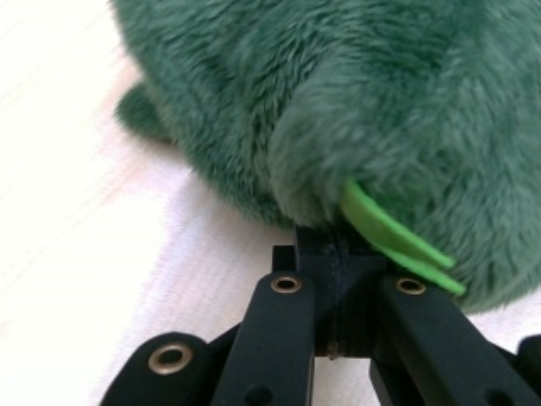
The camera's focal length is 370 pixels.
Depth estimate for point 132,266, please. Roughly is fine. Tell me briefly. Its depth is about 12 cm.
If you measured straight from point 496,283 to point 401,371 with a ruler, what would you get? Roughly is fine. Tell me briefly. Just about 3 cm.
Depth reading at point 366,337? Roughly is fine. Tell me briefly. Estimated at 8 cm.
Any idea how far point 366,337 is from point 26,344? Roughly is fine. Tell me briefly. Somewhere around 10 cm.
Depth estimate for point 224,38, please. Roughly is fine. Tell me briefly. 9 cm from the camera.
